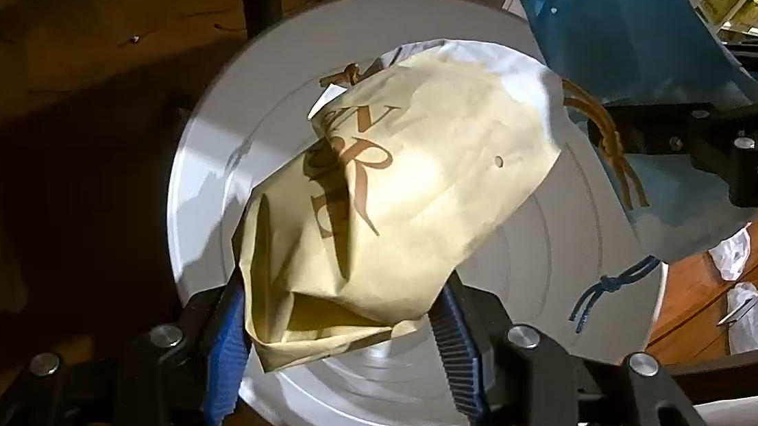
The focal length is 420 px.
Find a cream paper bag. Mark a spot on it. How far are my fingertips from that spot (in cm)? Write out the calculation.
Where the fingertips would meet: pixel (342, 268), depth ~ 13.1 cm
Cream paper bag: pixel (347, 244), depth ~ 8.1 cm
Forward = object depth - fingertip depth = 8.1 - 13.1 = -5.0 cm
Right of the fingertips ~ 0.1 cm
Down from the fingertips ~ -1.8 cm
Distance = sqrt(forward**2 + right**2 + down**2) = sqrt((-5.0)**2 + 0.1**2 + (-1.8)**2) = 5.3 cm
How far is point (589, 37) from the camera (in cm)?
13.9
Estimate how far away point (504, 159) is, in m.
0.101
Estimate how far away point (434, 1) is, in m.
0.249
